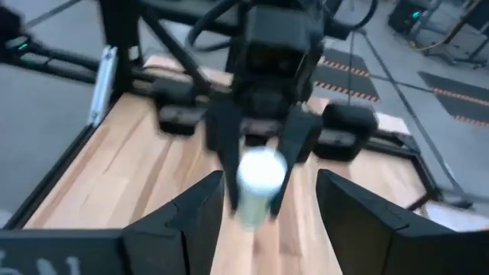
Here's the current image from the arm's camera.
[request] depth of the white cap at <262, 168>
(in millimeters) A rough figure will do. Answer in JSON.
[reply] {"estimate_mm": 142}
